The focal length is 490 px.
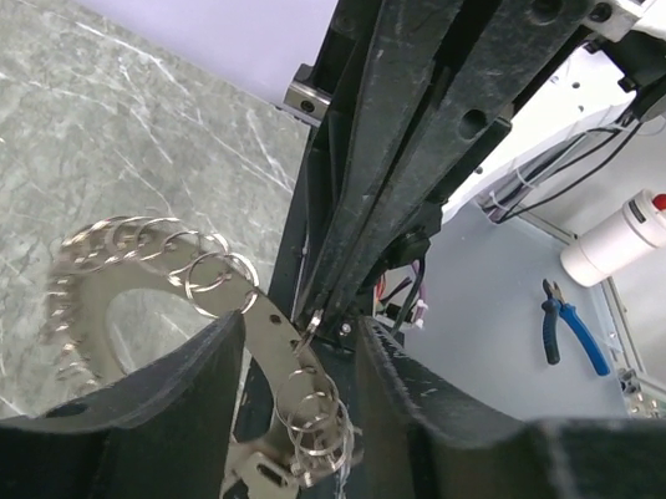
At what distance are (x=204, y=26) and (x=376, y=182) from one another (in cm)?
60.6

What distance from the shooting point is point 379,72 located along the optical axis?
5.40 inches

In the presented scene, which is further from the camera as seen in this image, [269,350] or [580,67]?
[580,67]

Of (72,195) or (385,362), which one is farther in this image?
(72,195)

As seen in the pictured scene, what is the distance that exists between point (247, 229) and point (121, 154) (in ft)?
0.482

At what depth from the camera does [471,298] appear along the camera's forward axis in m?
0.636

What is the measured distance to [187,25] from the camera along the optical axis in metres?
0.652

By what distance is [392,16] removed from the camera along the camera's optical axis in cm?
13.0

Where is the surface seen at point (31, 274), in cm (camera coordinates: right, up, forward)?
(-23.8, -2.0, 37.4)

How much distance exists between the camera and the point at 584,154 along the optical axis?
697 millimetres

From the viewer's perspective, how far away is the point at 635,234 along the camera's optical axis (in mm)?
726

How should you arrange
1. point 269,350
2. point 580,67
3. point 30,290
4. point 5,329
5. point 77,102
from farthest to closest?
point 77,102 > point 580,67 > point 30,290 > point 5,329 > point 269,350

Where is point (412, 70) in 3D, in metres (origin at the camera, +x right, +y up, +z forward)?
(0.022, 0.049, 0.137)

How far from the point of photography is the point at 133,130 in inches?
20.43

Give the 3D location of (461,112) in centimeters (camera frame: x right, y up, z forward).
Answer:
(3.6, 3.9, 14.1)

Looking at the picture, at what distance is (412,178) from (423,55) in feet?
0.110

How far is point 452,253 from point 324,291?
54.9cm

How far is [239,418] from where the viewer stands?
0.392 meters

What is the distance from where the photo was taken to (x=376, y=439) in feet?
0.297

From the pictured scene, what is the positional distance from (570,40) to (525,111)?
305mm

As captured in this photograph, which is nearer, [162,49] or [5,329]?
[5,329]

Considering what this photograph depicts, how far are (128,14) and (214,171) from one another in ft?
0.934

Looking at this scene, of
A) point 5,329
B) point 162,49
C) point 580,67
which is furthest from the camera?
point 162,49
